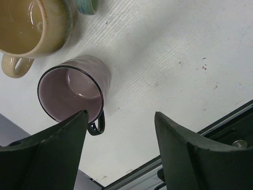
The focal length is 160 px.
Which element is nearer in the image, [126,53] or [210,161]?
[210,161]

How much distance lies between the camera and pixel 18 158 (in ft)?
0.182

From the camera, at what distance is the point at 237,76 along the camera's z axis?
26.0 centimetres

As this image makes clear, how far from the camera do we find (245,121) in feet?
0.970

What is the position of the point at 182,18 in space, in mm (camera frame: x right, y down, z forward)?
(84, -116, 229)

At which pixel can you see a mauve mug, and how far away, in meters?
(75, 90), 0.282 meters

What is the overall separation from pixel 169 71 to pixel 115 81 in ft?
0.311

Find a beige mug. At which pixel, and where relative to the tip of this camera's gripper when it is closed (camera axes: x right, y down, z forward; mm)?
(31,24), offset (-133, -123, 76)

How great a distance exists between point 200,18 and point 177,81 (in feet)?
0.330

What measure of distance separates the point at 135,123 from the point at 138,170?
14.0 cm

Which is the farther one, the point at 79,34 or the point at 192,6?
the point at 79,34

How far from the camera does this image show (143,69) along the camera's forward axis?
26.6 cm

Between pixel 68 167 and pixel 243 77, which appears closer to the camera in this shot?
pixel 68 167

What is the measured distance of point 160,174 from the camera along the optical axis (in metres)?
0.365

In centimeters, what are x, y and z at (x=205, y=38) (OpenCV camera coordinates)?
(12.4, -9.0, 23.8)

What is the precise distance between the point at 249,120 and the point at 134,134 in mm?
224

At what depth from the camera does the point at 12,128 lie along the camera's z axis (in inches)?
13.78

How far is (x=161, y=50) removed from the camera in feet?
0.822

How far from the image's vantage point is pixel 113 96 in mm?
293
